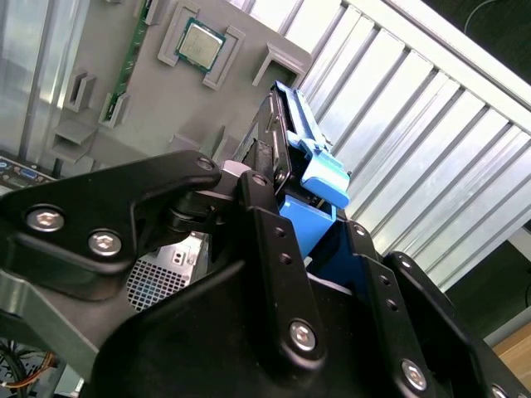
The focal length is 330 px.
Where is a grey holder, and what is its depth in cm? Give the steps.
Location: (72, 137)
Edges: (64, 160), (76, 122)
Span in pixels = √((76 − 64)² + (160 − 122)²) = 40 px
Actual span ≈ 4.3 cm
Distance = focal length × actual span ÷ span in pixels = 330 × 4.3 ÷ 40 = 35.5 cm
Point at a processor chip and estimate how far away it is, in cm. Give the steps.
Location: (200, 46)
Edges: (183, 35), (217, 55)
Span in pixels = √((217 − 183)² + (55 − 35)²) = 39 px
Actual span ≈ 3.5 cm
Distance = focal length × actual span ÷ span in pixels = 330 × 3.5 ÷ 39 = 29.6 cm
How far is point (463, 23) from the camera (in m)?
1.07
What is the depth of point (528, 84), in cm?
35.4
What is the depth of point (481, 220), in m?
0.45
